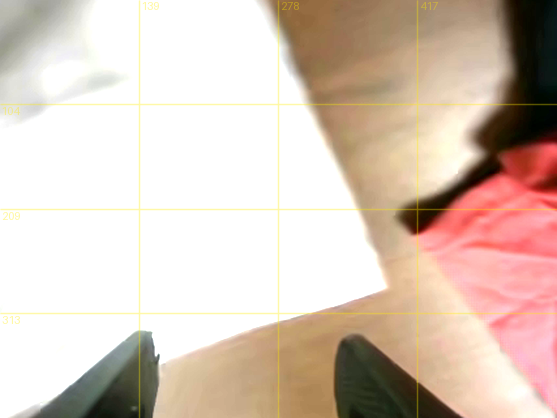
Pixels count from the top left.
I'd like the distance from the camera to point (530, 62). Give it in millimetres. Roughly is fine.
The camera is 155 mm from point (530, 62).
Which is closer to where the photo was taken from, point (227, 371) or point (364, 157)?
Closer: point (364, 157)
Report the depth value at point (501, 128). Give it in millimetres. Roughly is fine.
The camera is 167 mm from point (501, 128).
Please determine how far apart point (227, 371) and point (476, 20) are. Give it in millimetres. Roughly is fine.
Approximately 197 mm.
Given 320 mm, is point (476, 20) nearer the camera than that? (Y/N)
Y.
